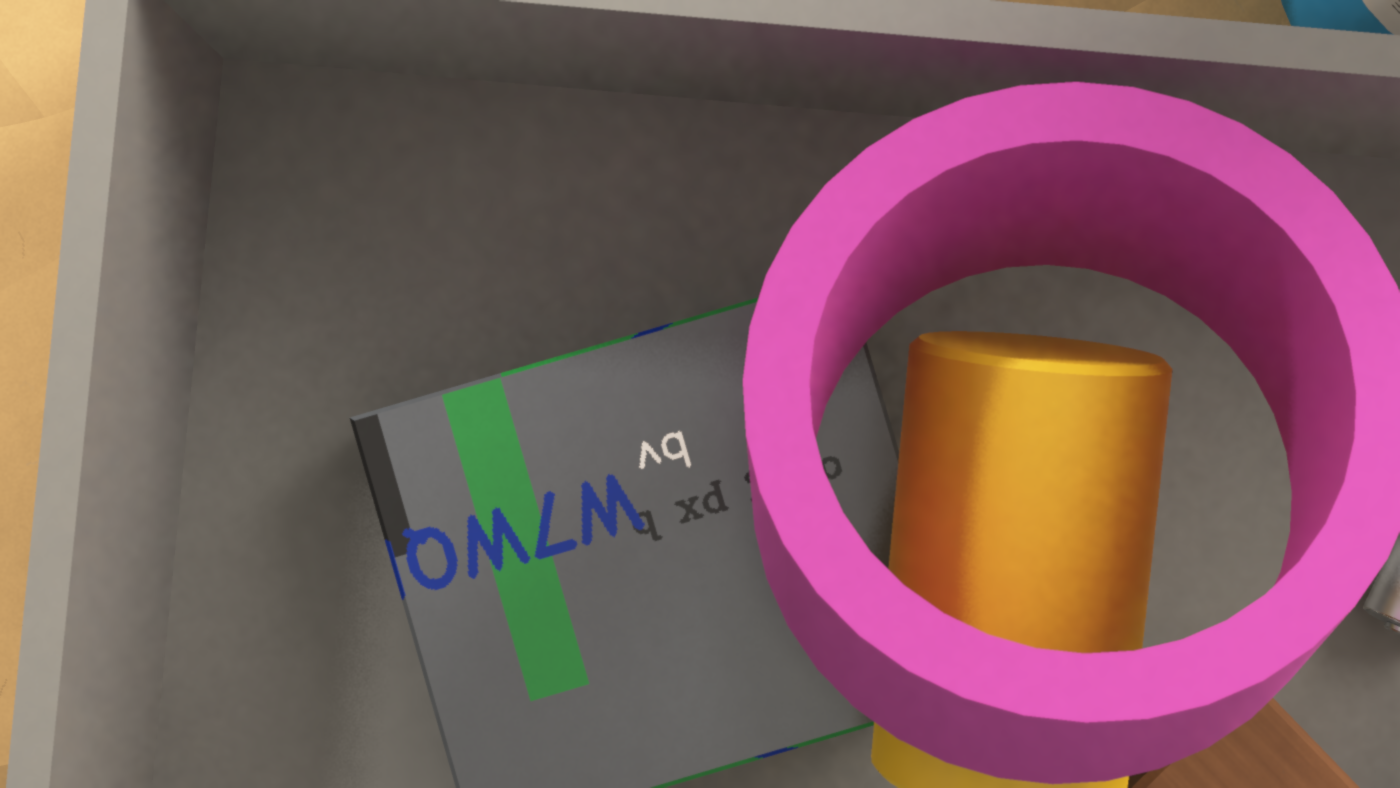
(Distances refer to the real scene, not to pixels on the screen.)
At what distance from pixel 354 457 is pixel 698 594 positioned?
0.239 ft

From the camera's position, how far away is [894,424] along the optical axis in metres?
0.439

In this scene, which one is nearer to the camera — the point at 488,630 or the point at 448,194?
the point at 488,630

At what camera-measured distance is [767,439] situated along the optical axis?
13.17 inches

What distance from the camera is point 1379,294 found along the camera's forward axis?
0.337 metres

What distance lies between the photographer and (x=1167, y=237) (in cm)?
37.0

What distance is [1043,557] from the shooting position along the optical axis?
1.197ft

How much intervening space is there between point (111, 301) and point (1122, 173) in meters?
0.158

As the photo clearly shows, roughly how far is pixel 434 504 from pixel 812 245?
0.101 metres

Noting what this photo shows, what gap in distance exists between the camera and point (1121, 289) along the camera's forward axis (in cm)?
44.1

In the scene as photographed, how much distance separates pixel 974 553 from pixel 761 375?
5.2cm

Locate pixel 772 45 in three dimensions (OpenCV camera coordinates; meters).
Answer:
(0.012, -0.056, 0.387)

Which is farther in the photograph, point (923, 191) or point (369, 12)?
point (369, 12)

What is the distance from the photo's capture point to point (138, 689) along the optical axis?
418mm

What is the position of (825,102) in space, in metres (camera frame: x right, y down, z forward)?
(0.023, -0.053, 0.435)

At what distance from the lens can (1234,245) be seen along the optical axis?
1.175 feet

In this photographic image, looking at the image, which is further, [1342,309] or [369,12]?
[369,12]
